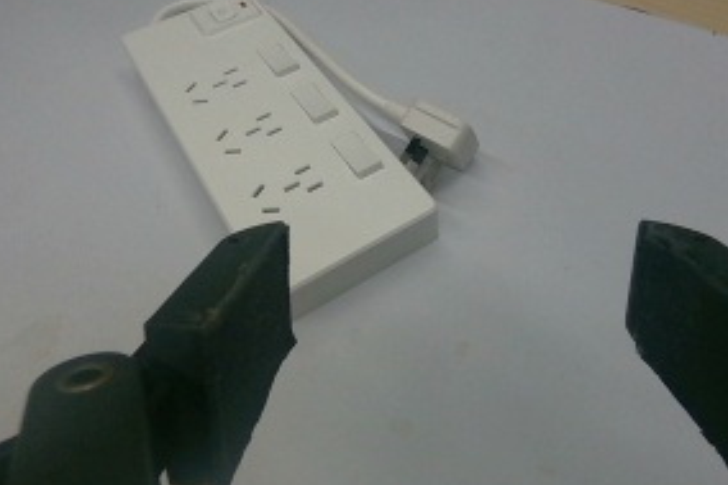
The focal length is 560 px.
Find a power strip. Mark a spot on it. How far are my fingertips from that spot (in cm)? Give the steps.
Where the fingertips would meet: at (453, 257), depth ≈ 11.2 cm
Power strip: at (296, 165), depth ≈ 27.3 cm
Ahead = object depth - fingertip depth = 27.3 - 11.2 = 16.1 cm
Right of the fingertips ≈ -6.4 cm
Down from the fingertips ≈ -3.6 cm
Straight-line distance = √(ahead² + right² + down²) = √(16.1² + (-6.4)² + (-3.6)²) = 17.7 cm
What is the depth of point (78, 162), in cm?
31.2
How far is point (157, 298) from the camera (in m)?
0.261
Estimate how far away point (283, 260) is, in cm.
9.5
